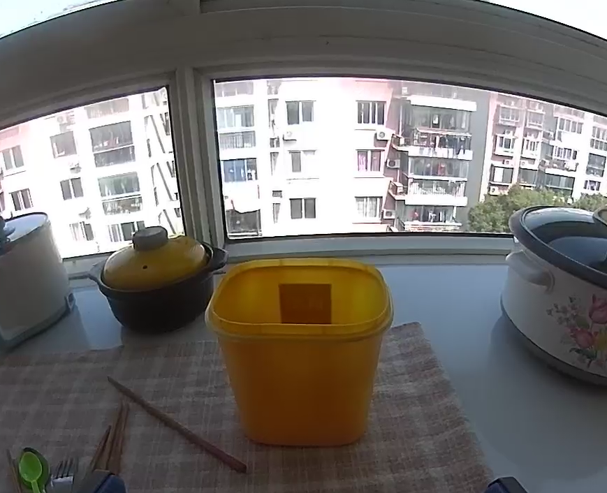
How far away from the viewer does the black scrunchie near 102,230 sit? Not visible.
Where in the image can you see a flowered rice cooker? 598,294
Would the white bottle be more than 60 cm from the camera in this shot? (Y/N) Not found.
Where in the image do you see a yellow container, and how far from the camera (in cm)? 301,353, 32 cm
